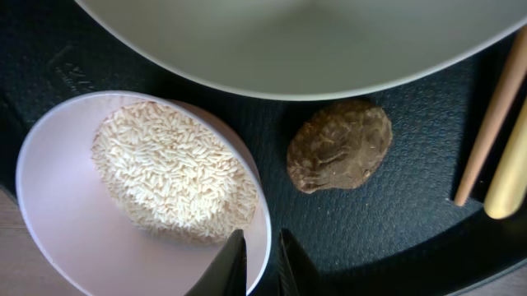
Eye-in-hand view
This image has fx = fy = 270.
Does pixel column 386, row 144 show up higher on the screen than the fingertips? Yes.
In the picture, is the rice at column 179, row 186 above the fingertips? Yes.
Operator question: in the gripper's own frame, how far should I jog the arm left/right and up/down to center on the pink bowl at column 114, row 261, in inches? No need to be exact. Shift 3 inches left and 2 inches down.
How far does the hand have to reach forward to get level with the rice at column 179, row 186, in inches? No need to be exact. Approx. 2 inches.
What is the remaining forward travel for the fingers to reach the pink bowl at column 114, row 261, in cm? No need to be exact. 4 centimetres.
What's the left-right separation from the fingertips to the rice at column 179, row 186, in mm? Close to 44 millimetres left.
